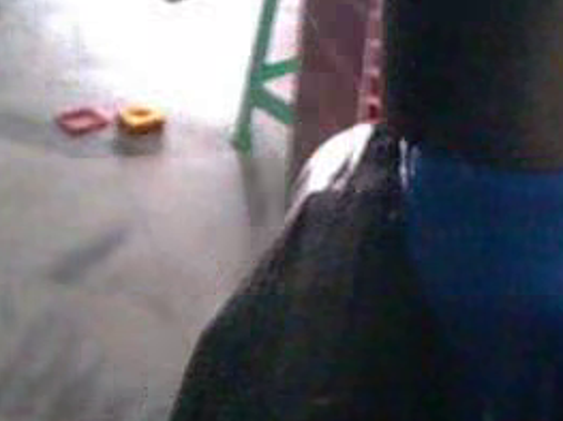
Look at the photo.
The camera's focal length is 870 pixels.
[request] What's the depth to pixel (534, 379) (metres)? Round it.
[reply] 0.07 m
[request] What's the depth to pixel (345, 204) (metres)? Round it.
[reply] 0.07 m
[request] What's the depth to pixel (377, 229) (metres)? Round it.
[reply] 0.07 m
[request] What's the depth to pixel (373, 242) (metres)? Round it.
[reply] 0.07 m
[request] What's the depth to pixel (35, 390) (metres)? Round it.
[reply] 1.07 m
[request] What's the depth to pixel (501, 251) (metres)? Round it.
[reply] 0.06 m
